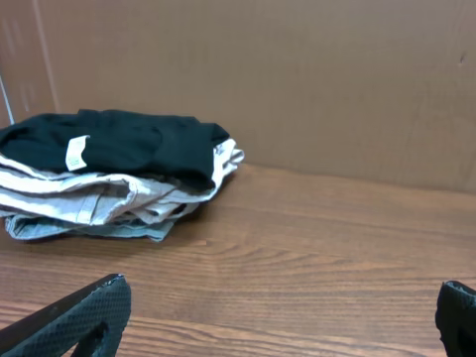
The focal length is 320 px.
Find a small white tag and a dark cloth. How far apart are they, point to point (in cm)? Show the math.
Small white tag: pixel (74, 163), depth ≈ 32.4 cm
Dark cloth: pixel (139, 144), depth ≈ 33.2 cm
Gap in the image plane ≈ 6.5 cm
Depth gap = 33.2 − 32.4 = 0.8 cm
Total distance = √(gap in the image plane² + depth gap²) = √(6.5² + 0.8²) = 6.5 cm
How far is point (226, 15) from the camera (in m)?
0.519
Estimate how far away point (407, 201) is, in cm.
58.3
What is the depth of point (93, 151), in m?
0.321
